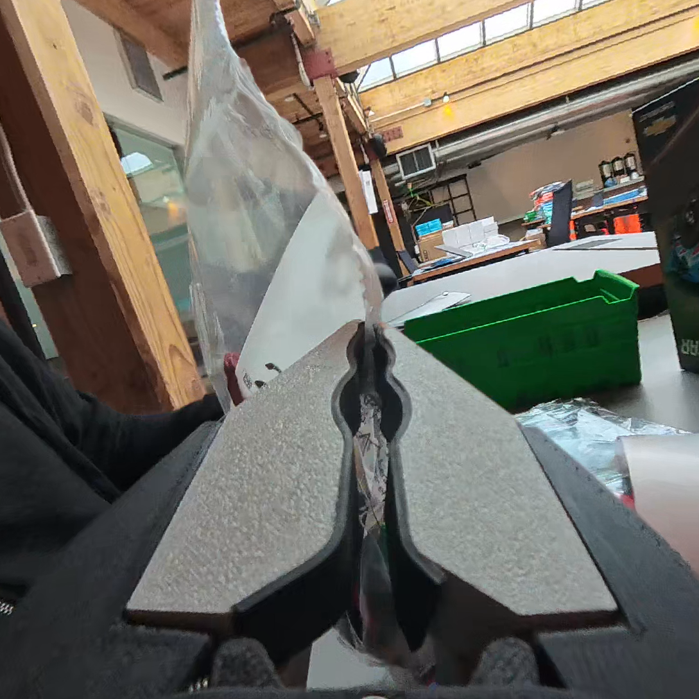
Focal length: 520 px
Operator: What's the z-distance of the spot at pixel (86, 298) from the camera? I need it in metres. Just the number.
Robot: 0.973
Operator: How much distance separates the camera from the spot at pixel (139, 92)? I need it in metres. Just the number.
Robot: 4.261
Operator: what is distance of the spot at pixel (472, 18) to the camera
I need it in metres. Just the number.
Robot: 5.048
